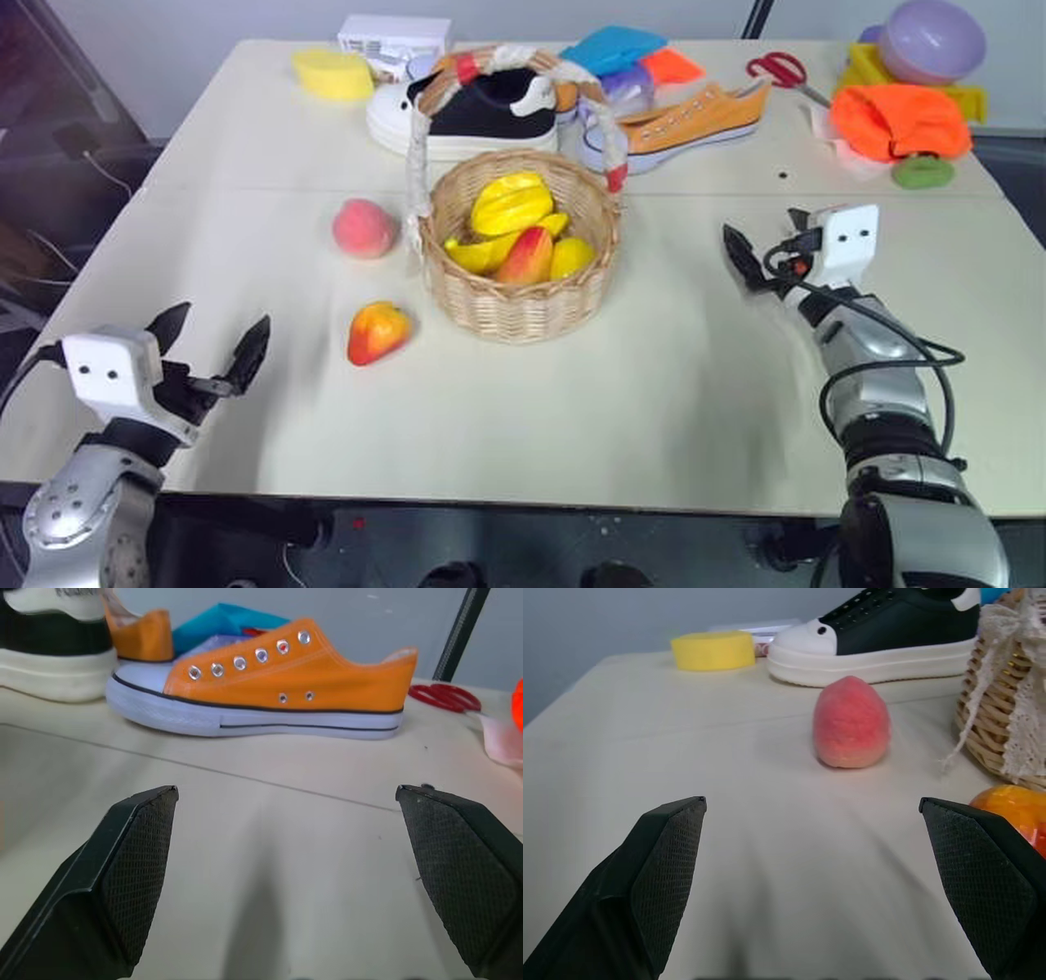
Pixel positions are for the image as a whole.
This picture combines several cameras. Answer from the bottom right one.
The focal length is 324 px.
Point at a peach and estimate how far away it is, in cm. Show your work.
Pixel: (851, 723)
Edge pixels: (851, 676), (851, 768)
Size in the image = 768 − 676 = 92 px
Real size ≈ 6.8 cm
Depth = focal length × real size / size in the image = 324 × 6.8 / 92 = 23.9 cm
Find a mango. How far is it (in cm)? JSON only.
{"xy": [1012, 812], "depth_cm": 15.0}
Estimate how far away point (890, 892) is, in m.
0.16
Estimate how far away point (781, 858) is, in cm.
18.2
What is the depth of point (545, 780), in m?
0.27
